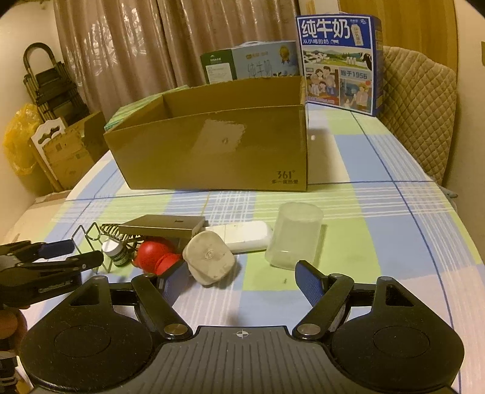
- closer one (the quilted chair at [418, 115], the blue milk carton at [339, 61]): blue milk carton
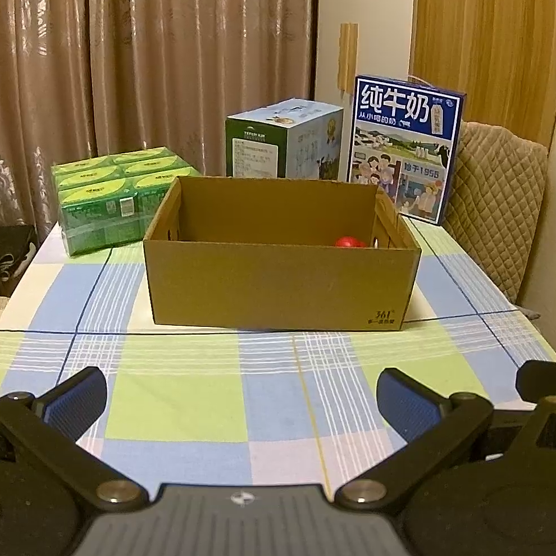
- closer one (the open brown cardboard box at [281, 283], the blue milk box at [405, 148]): open brown cardboard box
